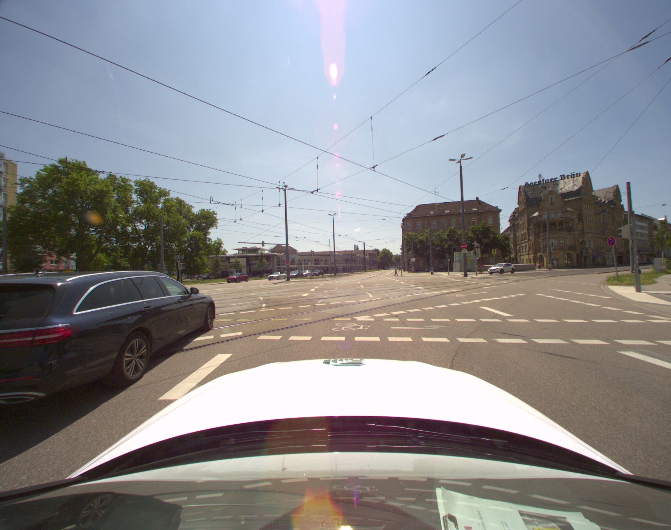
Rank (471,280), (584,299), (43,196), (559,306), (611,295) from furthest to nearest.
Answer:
(43,196)
(471,280)
(611,295)
(584,299)
(559,306)

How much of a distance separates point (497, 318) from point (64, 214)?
54.3m

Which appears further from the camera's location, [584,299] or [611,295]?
[611,295]

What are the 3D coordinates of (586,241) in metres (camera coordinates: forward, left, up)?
(68.30, -67.13, 6.02)

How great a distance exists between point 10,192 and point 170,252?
26572 mm

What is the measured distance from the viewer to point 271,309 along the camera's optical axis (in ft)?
30.3

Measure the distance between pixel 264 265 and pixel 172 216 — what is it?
22.9 m

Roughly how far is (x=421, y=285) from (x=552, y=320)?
12419 mm

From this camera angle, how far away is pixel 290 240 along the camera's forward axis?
123 feet

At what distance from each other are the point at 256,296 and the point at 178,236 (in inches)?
1682

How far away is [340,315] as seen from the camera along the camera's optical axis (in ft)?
25.3

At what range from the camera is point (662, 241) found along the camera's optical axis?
27545mm

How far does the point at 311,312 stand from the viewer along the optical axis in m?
8.32

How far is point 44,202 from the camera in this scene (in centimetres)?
4102

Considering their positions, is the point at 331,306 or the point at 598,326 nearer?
the point at 598,326

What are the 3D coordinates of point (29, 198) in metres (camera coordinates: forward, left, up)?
(38.38, 47.57, 9.88)

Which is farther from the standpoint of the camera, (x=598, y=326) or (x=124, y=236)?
(x=124, y=236)

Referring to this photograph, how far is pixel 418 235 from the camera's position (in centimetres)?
6817

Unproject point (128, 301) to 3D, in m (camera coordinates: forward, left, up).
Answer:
(3.85, 3.24, -0.58)

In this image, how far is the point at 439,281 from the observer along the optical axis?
936 inches

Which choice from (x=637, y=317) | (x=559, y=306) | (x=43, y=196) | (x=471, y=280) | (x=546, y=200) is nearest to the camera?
(x=637, y=317)

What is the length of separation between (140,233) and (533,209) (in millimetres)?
101397

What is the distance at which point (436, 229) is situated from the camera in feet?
230
